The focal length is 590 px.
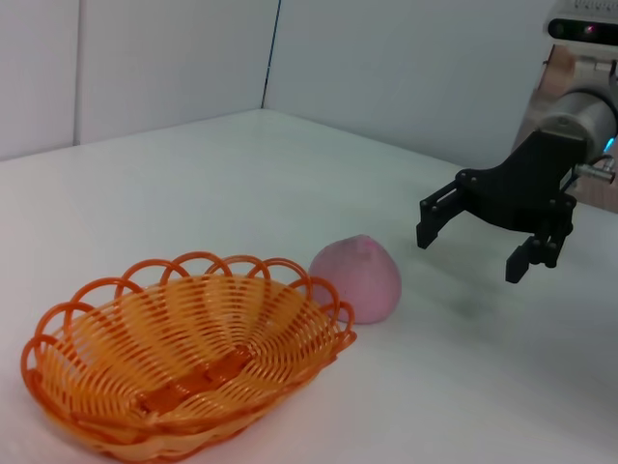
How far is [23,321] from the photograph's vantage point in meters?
0.314

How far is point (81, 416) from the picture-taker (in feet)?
0.712

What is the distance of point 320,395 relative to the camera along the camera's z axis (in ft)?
0.994

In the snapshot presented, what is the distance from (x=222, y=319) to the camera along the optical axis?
1.068 ft

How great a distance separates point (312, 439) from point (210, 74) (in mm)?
517

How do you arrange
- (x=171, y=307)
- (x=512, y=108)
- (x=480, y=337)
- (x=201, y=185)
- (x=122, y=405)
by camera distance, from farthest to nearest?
(x=512, y=108)
(x=201, y=185)
(x=480, y=337)
(x=171, y=307)
(x=122, y=405)

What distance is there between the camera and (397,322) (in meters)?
0.382

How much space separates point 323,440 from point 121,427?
0.100 metres

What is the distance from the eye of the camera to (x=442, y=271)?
18.31 inches

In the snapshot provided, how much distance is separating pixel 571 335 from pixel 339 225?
0.199 m

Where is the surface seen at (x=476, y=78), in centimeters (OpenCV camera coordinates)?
(21.0, -18.8, 71.4)

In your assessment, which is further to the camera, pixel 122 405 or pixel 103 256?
pixel 103 256

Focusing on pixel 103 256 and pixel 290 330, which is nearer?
pixel 290 330

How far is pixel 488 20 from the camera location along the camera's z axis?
27.11 inches

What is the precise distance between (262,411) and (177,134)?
46.3cm

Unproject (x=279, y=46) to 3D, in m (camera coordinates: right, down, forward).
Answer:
(-0.030, -0.251, 0.788)

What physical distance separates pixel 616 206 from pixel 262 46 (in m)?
0.483

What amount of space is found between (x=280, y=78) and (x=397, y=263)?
427 millimetres

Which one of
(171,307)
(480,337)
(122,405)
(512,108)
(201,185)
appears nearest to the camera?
(122,405)

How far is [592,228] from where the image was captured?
625 millimetres

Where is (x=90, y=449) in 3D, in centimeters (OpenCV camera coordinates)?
(-8.8, 8.9, 24.7)

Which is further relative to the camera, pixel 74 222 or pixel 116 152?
pixel 116 152

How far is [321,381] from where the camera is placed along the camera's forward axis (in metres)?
0.314
